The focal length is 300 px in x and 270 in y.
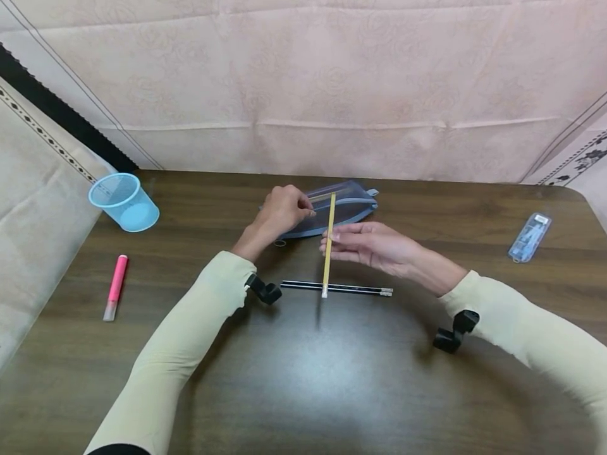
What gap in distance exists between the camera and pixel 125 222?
603mm

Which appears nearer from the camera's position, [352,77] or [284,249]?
[352,77]

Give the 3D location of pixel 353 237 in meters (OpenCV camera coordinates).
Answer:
(0.070, 0.016, 0.424)

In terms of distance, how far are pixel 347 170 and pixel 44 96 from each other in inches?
22.07

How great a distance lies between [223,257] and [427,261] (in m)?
0.272

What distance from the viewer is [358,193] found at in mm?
614

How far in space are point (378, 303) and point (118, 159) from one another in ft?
2.148

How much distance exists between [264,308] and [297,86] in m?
0.400

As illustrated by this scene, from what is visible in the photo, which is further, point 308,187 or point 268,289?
point 308,187

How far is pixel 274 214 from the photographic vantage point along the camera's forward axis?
0.448 metres

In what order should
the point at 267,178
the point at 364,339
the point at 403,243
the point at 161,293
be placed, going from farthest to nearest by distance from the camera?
the point at 267,178
the point at 161,293
the point at 364,339
the point at 403,243

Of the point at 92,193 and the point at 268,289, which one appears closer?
the point at 268,289

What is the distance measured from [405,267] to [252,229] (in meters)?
0.221

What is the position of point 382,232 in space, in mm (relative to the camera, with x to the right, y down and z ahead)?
(112, 8, 428)

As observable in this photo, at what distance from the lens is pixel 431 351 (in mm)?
459

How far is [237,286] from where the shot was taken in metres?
0.401

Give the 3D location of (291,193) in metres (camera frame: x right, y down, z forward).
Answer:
(-0.020, -0.060, 0.476)

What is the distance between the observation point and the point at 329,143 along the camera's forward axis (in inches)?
22.68

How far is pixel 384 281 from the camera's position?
1.702ft

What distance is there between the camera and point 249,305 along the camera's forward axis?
0.499 meters

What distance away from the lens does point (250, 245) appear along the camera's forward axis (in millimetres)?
421

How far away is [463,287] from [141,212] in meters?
0.597

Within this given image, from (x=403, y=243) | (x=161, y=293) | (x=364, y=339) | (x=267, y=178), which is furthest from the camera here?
(x=267, y=178)
